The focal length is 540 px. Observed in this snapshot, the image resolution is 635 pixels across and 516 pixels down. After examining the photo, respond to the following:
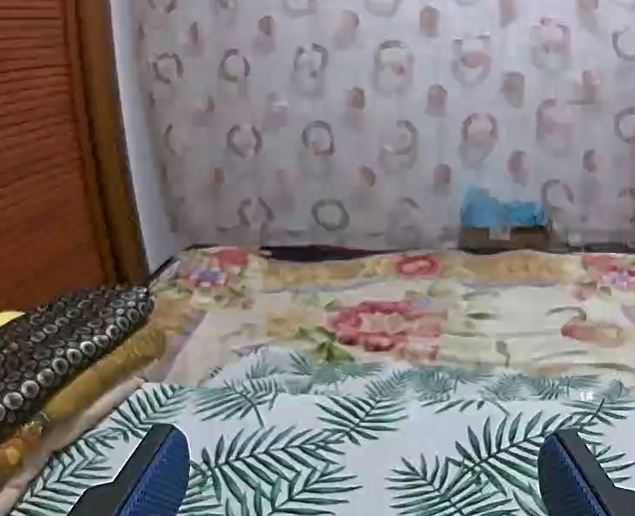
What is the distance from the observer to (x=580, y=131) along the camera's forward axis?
1.842m

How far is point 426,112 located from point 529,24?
52.9 cm

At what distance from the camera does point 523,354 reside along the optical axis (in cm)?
99.1

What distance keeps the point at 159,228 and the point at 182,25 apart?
90.2 cm

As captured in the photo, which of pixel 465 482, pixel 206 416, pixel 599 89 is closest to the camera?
pixel 465 482

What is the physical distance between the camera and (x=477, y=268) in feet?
4.509

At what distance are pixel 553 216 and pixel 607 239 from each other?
242 mm

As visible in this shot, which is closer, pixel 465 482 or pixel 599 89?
pixel 465 482

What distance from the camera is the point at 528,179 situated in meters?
1.959

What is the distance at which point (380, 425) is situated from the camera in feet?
1.418

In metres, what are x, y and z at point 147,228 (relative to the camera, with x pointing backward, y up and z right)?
(-2.394, 0.141, -0.779)

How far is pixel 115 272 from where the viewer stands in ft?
4.711

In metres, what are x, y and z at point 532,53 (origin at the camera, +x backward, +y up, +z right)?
(-1.812, 0.781, 0.791)

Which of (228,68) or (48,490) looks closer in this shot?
(48,490)

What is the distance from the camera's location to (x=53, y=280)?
1185 millimetres

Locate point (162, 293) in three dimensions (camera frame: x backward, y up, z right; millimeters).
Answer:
(-1398, -90, -413)

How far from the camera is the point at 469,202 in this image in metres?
2.038

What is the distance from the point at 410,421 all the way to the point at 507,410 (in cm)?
8.5

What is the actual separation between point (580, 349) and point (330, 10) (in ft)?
5.131

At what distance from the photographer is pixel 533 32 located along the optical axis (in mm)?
1784

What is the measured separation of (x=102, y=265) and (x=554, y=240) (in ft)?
5.076

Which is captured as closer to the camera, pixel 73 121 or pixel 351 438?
pixel 351 438

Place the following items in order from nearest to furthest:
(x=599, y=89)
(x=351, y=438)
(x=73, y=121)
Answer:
(x=351, y=438) < (x=73, y=121) < (x=599, y=89)
